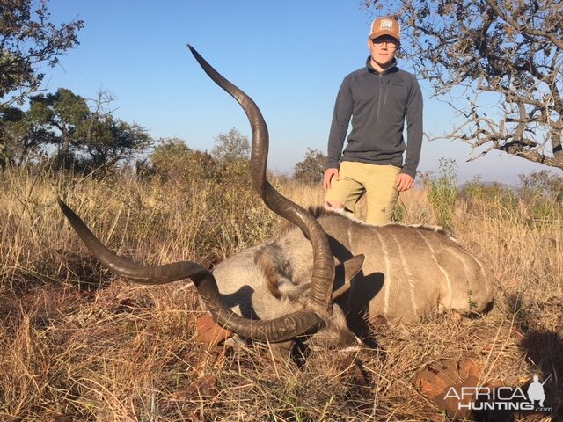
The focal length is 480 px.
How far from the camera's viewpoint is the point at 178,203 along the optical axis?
233 inches

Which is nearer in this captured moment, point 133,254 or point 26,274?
point 26,274

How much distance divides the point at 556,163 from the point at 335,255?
525 centimetres

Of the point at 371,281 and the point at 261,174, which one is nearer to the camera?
the point at 261,174

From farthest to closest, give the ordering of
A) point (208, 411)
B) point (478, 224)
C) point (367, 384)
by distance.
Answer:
point (478, 224) → point (367, 384) → point (208, 411)

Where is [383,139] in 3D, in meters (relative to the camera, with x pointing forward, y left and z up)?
(4.46, -0.94, 0.66)

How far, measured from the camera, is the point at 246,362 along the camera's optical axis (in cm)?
270

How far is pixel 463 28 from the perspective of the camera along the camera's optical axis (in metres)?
7.82

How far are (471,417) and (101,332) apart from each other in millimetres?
2166

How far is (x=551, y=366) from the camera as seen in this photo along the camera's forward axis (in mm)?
2840

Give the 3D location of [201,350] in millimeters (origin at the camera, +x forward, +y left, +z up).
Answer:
(2779, 463, -802)

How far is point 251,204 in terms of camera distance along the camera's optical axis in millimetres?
5965

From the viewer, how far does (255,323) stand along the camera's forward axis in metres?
2.60

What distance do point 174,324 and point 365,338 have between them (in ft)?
4.25

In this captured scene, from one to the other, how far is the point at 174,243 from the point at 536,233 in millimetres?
4050

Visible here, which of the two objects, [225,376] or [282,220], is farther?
[282,220]

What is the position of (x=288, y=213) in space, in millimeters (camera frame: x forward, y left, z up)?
(3045, -42, -14)

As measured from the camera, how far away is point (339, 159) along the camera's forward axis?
4.71 m

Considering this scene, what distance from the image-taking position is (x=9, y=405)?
2.20 m

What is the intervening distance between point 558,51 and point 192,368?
751cm

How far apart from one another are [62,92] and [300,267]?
53.3 feet

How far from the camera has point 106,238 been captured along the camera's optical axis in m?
4.67

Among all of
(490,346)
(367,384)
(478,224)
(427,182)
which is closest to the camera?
(367,384)
